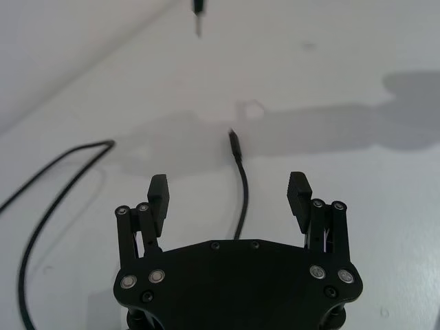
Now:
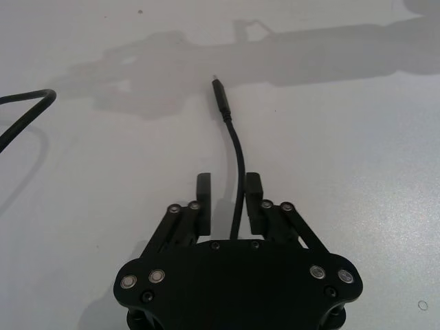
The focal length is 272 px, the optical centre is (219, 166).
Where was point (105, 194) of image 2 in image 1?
hidden
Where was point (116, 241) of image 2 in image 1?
hidden
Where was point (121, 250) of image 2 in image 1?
hidden
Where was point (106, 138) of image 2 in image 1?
hidden
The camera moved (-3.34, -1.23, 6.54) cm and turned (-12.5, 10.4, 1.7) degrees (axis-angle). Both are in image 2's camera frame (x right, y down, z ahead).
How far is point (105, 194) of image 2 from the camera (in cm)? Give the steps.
In image 1: hidden, so can't triangulate
Depth ≈ 22.0 cm
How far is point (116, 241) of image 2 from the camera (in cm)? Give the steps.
In image 1: hidden, so can't triangulate
Depth ≈ 20.1 cm
